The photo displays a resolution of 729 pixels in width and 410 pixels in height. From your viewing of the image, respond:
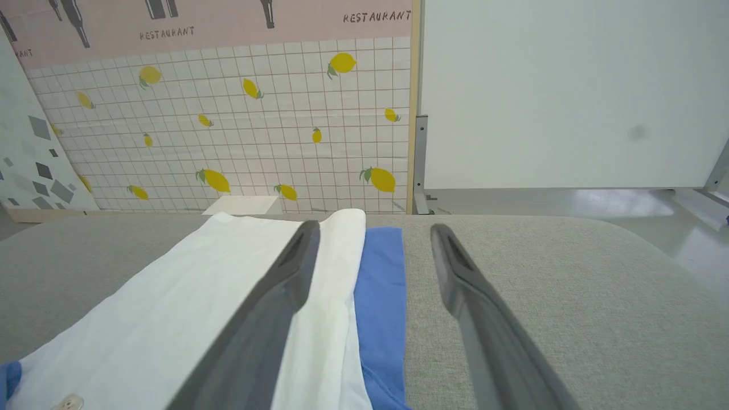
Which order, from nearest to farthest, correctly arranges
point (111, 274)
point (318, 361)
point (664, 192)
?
point (318, 361) → point (111, 274) → point (664, 192)

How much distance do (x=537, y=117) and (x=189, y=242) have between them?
3.515 ft

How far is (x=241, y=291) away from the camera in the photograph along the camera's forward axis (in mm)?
302

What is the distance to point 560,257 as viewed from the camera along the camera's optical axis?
0.339 meters

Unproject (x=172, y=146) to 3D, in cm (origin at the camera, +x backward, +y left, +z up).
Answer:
(-95.4, 66.1, 20.3)

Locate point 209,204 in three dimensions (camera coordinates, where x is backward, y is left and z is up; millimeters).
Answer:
(-1066, 588, 3)

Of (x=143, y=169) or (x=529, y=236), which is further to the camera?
(x=143, y=169)

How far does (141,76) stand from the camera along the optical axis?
2.753 ft

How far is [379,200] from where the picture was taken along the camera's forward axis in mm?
977

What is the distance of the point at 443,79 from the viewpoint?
36.23 inches

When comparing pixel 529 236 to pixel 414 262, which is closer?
pixel 414 262

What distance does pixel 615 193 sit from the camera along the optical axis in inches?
46.18

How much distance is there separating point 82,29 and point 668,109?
6.163 feet

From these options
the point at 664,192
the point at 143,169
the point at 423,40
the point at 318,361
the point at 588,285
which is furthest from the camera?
the point at 664,192

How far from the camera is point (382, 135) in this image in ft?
2.835

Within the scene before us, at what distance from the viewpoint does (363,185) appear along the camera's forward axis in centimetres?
95.6

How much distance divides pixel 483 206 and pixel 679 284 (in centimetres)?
86.3

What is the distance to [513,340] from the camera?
0.062m

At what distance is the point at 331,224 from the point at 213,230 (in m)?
0.187

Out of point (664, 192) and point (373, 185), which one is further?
point (664, 192)

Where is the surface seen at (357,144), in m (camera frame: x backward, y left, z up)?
(-0.887, 0.021, 0.192)

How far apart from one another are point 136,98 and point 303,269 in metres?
1.123

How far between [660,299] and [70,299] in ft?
2.138
